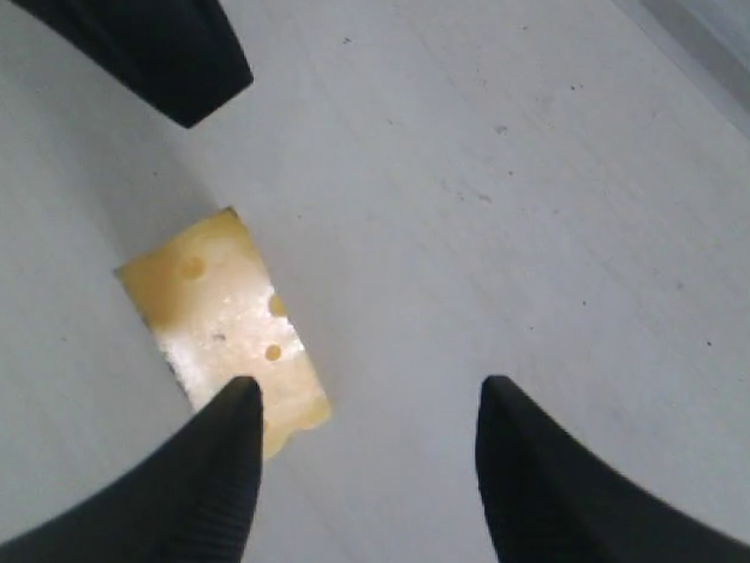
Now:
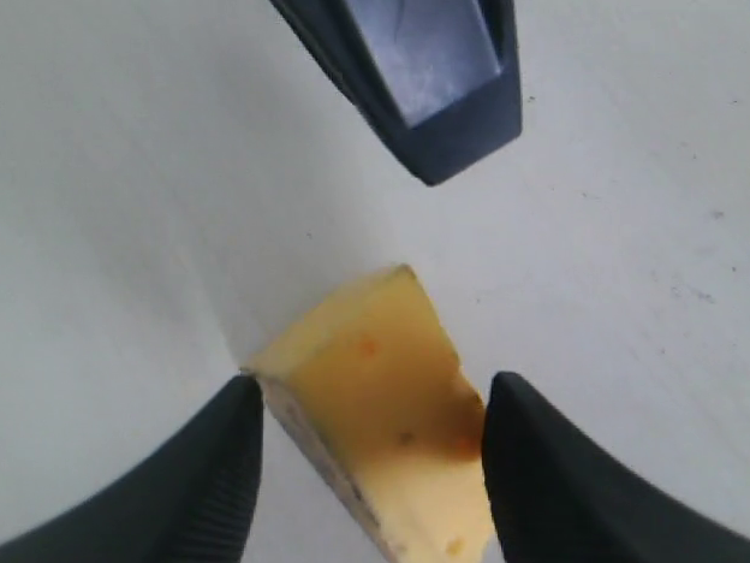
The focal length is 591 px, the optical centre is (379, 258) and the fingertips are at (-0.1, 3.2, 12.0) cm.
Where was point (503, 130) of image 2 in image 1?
[235, 80]
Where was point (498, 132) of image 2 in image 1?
[230, 82]
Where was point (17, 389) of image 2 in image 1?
out of view
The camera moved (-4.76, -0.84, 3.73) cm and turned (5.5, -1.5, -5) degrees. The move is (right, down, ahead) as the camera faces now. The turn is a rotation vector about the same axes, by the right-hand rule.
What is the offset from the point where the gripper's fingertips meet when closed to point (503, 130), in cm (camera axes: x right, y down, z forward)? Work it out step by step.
Match in image 1: (235, 80)
Lens distortion: small
With the camera's turn undone = (235, 80) rotated by (-5.5, 1.5, 5) degrees = (268, 130)
Shift in x = 268 - 503 = -235 px
Pixels from centre = 268 - 379 = -111 px
Depth = (focal length × move right - pixels from centre × move ahead) / shift = (591 × (-4.76) - (-111) × 3.73) / (-235) = (-2813.16 - (-414.03)) / (-235) = -2399.13 / (-235) = 10.2 cm
Right of the camera = (x - centre x) × depth / focal length = (503 - 379) × 10.2 / 591 = 2.1 cm
Down from the camera = (y - centre y) × depth / focal length = (130 - 258) × 10.2 / 591 = -2.2 cm
From the fingertips = (right, down, depth) - fingertips = (2.1, -2.2, 10.2) - (-0.1, 3.2, 12.0) = (2.2, -5.4, -1.8) cm
Between the fingers? no
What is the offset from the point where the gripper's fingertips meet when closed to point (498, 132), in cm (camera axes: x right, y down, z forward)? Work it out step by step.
Match in image 1: (230, 82)
Lens distortion: small
With the camera's turn undone = (230, 82) rotated by (-5.5, 1.5, 5) degrees = (263, 132)
Shift in x = 263 - 498 = -235 px
Pixels from centre = 263 - 379 = -116 px
Depth = (focal length × move right - pixels from centre × move ahead) / shift = (591 × (-4.76) - (-116) × 3.73) / (-235) = (-2813.16 - (-432.68)) / (-235) = -2380.48 / (-235) = 10.1 cm
Right of the camera = (x - centre x) × depth / focal length = (498 - 379) × 10.1 / 591 = 2.0 cm
Down from the camera = (y - centre y) × depth / focal length = (132 - 258) × 10.1 / 591 = -2.2 cm
From the fingertips = (right, down, depth) - fingertips = (2.0, -2.2, 10.1) - (-0.1, 3.2, 12.0) = (2.1, -5.4, -1.9) cm
Between the fingers? no
